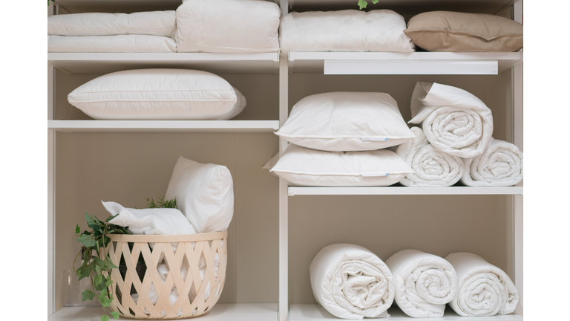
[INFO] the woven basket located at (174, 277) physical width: 1.3 ft
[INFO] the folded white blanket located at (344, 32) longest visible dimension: 1.5 ft
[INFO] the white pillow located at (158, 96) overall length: 2.0 ft
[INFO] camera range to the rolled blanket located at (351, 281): 6.5 ft
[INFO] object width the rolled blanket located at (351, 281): 0.9 ft
